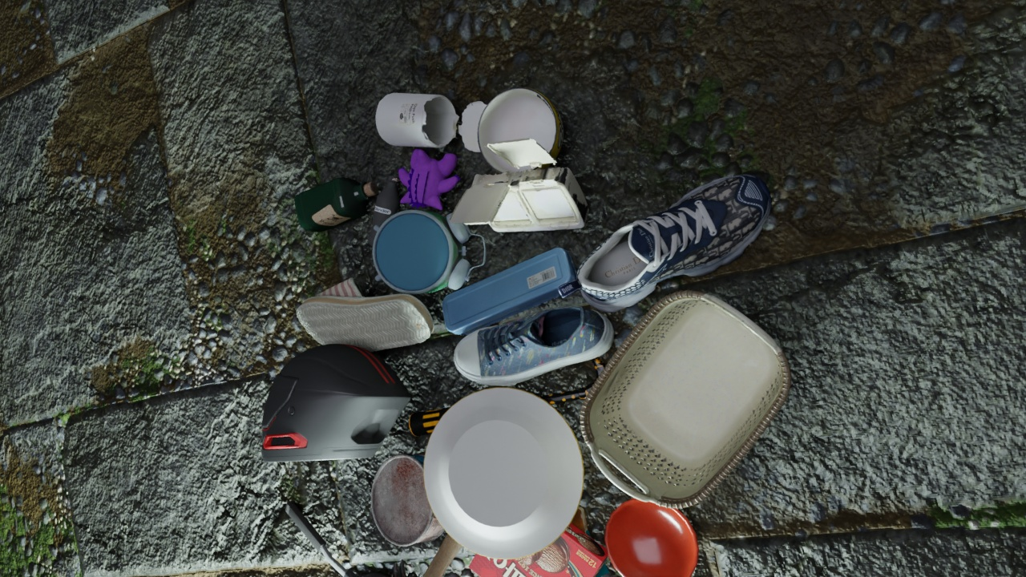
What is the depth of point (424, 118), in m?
1.01
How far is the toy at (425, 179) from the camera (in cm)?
107.2
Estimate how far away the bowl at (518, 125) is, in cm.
99.8
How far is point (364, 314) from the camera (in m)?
1.08
